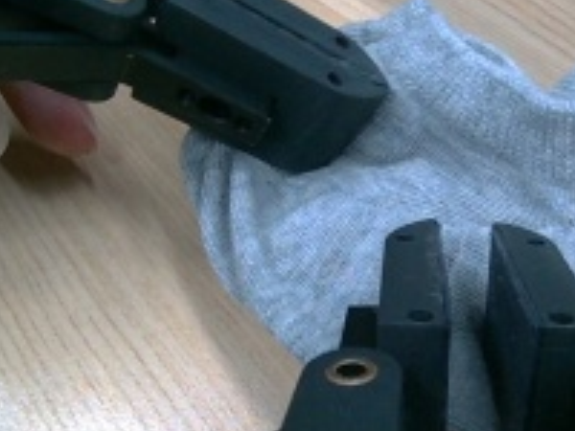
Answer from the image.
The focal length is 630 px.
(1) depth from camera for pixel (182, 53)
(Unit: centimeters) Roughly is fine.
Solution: The depth is 11 cm.
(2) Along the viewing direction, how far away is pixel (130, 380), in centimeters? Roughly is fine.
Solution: Pixel (130, 380) sits about 12 cm away.
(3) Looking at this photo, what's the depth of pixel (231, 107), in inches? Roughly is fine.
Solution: 4 in or so.
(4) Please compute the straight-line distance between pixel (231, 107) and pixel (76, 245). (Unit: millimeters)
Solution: ~53 mm
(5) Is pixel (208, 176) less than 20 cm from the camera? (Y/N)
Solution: Y
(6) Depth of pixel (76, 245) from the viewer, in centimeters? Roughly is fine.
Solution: 15 cm.
